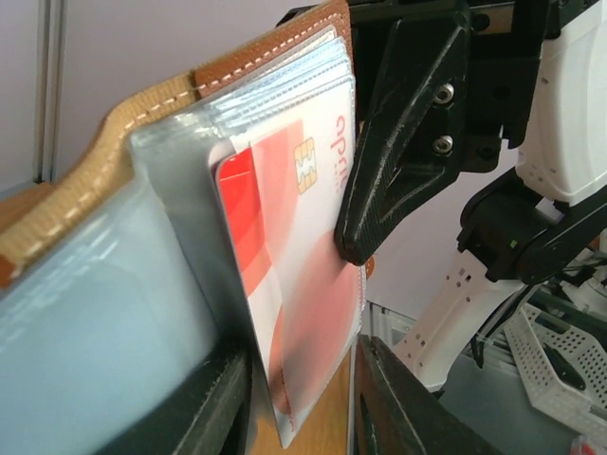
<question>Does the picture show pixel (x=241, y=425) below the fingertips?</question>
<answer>Yes.</answer>
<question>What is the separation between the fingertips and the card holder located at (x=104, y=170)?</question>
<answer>About 6.7 cm.</answer>
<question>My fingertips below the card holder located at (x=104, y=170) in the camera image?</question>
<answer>Yes.</answer>
